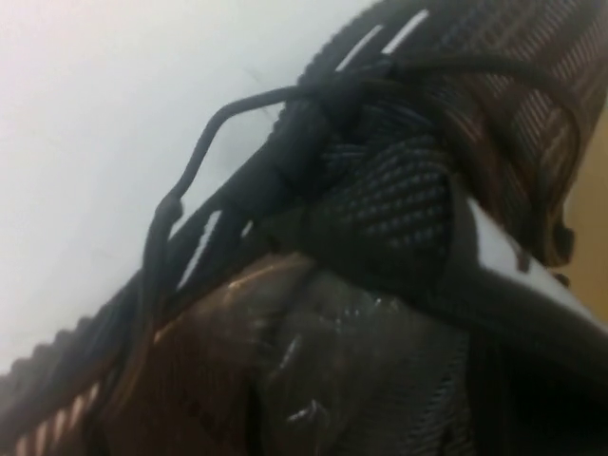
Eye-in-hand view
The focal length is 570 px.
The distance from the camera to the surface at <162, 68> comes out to 18.9cm.
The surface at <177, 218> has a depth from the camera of 19.2cm.
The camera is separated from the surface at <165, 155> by 19.1cm.
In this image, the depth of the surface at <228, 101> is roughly 19.9cm.
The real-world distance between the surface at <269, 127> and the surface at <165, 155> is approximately 3.8cm.
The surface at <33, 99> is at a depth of 17.4cm.
